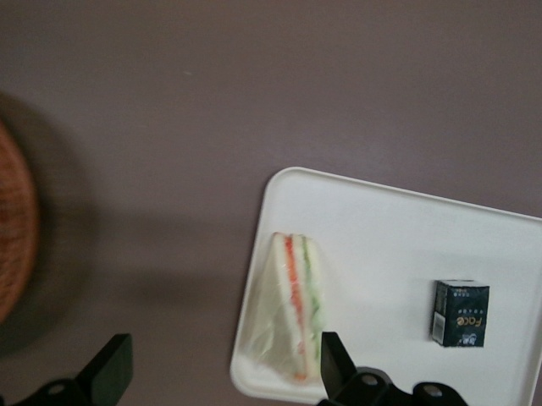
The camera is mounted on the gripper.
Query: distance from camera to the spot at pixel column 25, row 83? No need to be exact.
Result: 34cm
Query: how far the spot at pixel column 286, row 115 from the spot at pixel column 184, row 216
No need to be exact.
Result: 16cm
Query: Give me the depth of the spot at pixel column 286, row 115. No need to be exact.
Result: 37cm
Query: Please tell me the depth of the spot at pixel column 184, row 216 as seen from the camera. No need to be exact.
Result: 36cm
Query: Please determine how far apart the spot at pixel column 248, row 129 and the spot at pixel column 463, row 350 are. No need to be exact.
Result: 37cm
